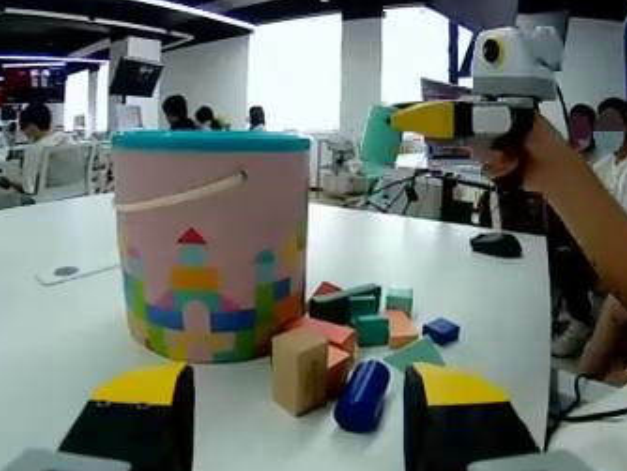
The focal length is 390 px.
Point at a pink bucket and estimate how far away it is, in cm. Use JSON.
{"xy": [211, 244], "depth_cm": 31.2}
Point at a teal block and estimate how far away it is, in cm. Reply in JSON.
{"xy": [382, 136], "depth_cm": 28.8}
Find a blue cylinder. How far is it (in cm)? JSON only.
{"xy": [363, 396], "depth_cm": 24.8}
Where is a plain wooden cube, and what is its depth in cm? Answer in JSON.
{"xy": [299, 368], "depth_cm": 25.8}
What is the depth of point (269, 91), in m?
5.669
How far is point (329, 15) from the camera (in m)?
5.057
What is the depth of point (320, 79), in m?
5.235
